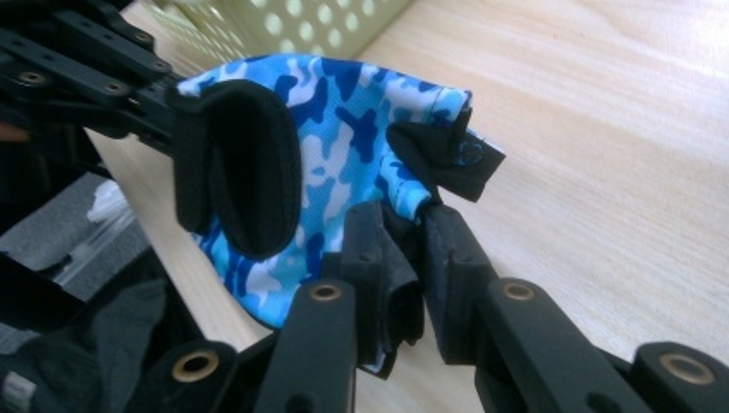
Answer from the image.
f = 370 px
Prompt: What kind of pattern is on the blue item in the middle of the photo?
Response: Camouflage

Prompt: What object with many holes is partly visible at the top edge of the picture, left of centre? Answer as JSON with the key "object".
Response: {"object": "plastic basket"}

Prompt: I'd like the distance from the camera to the blue cloth located at [344, 145].
Response: approx. 10.1 cm

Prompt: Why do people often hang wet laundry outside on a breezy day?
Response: Moving air dries it faster

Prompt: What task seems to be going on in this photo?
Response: Handling a fabric item with grippers

